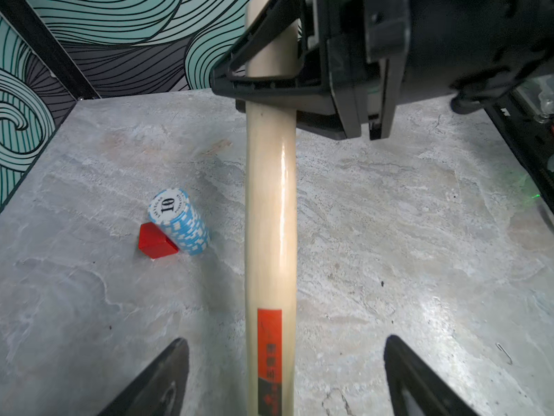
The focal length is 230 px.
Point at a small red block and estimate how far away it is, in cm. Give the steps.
Pixel: (154, 241)
Edges: (140, 229), (166, 255)
Size in the image = √((166 − 140)² + (255 − 229)²) = 37 px
Real size ≈ 4.0 cm
Depth = focal length × real size ÷ size in the image = 230 × 4.0 ÷ 37 = 24.9 cm
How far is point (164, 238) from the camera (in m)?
0.262
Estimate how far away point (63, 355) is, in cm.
23.7
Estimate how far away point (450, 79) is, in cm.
9.4
